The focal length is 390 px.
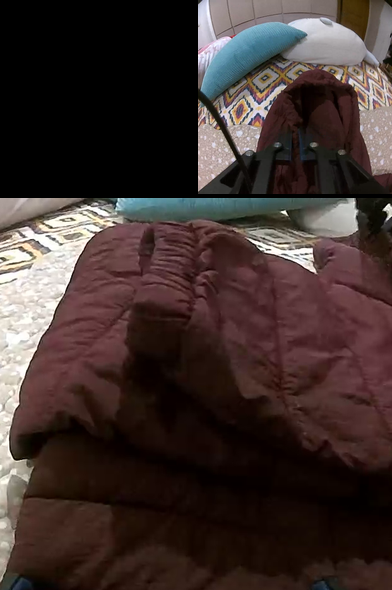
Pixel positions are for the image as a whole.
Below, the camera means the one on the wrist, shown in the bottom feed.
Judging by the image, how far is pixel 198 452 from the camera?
0.124 metres

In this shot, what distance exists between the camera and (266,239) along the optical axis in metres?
0.594

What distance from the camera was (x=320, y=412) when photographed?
130mm

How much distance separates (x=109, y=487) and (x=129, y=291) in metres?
0.094

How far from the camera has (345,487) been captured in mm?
126

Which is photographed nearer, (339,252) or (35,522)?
(35,522)

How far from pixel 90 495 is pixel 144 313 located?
59 millimetres

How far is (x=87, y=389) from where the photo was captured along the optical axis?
0.428ft

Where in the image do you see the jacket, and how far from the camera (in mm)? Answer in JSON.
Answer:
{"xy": [240, 405], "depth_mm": 119}

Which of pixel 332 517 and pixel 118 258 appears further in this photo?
pixel 118 258

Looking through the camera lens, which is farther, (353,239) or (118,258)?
(353,239)

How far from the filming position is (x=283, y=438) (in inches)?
4.74

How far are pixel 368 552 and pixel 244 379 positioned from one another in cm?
7.3

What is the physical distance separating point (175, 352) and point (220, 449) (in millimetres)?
34

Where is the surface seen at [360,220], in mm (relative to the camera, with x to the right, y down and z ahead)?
(183, -203, 380)

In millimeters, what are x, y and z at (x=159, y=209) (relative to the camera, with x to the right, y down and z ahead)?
(-51, -288, 552)

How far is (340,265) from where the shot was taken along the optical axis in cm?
33.3

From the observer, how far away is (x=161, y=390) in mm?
129
